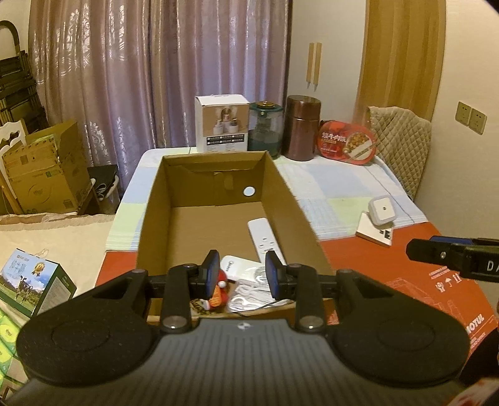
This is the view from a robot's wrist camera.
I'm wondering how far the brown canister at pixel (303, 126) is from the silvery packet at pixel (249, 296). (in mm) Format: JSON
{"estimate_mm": 525}
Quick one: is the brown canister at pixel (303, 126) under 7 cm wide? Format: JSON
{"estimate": false}
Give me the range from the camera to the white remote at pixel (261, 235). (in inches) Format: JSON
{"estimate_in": 16.7}
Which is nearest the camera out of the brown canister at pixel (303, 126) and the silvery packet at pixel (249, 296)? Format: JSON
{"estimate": "silvery packet"}
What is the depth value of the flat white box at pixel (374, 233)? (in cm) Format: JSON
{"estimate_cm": 45.8}
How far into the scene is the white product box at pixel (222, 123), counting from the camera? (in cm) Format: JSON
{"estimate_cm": 60.0}
